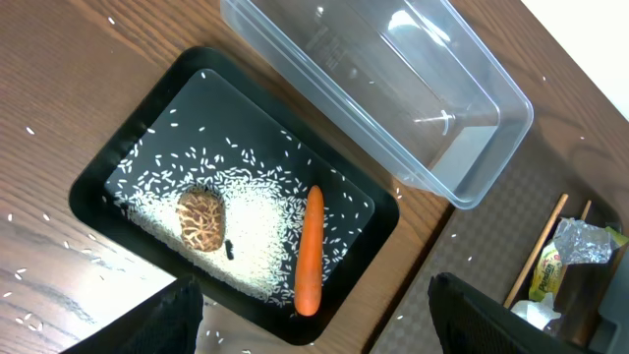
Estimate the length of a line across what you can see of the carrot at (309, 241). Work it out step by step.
Physical size ≈ 13.5 cm
Opposite edges: (307, 315), (311, 189)
Apparent size = √((311 - 307)² + (315 - 189)²) = 126 px
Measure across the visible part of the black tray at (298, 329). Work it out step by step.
Physical size ≈ 27.5 cm
Opposite edges: (129, 119), (346, 295)
Apparent size = √((346 - 129)² + (295 - 119)²) = 279 px
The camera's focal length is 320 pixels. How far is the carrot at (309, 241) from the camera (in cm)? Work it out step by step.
Depth = focal length × physical size / apparent size = 320 × 13.5 / 126 = 34.3 cm
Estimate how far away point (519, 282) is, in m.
0.45
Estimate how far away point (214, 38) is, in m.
0.32
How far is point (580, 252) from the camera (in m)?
0.44
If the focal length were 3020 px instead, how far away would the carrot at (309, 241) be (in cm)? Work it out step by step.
Depth = focal length × physical size / apparent size = 3020 × 13.5 / 126 = 323.6 cm
